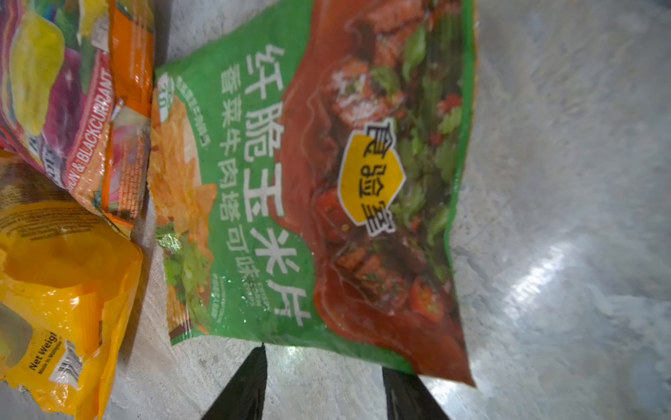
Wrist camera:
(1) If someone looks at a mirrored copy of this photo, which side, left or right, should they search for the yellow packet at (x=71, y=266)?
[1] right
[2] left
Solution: [1] right
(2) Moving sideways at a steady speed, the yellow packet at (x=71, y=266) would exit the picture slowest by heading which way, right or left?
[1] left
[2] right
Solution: [2] right
